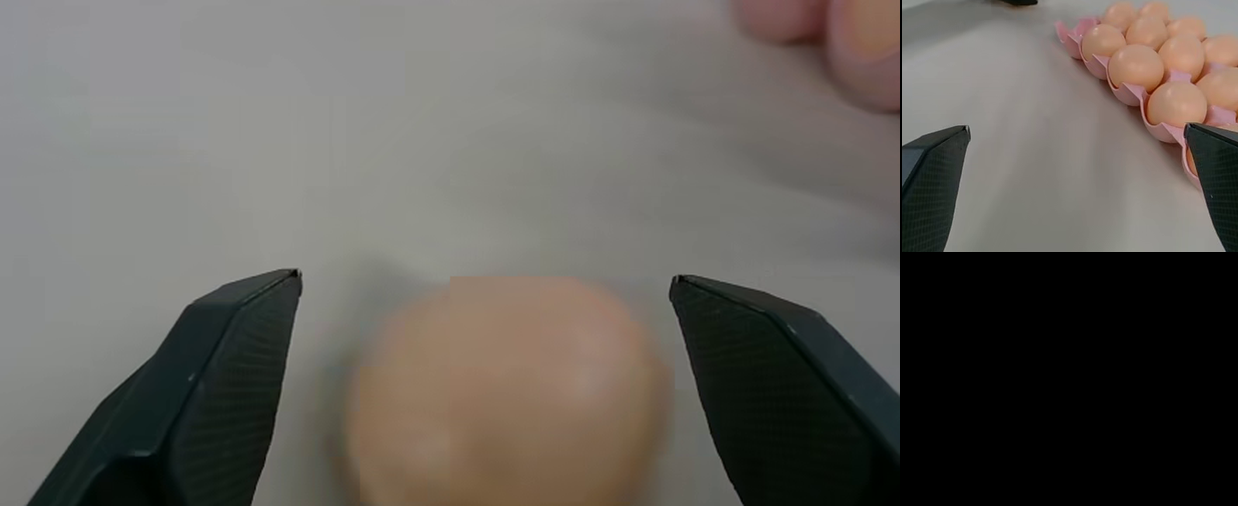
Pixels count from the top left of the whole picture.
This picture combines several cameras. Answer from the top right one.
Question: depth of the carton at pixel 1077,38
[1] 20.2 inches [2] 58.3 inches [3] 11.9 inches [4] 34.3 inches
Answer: 3

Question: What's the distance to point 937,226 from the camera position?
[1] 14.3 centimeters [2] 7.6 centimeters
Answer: 2

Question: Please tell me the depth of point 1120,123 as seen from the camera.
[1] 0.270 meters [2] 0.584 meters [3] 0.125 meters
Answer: 1

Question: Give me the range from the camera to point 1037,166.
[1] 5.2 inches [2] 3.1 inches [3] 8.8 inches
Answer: 3

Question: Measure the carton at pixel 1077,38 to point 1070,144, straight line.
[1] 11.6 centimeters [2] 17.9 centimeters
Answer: 1

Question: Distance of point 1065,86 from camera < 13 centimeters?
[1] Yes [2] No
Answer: 2

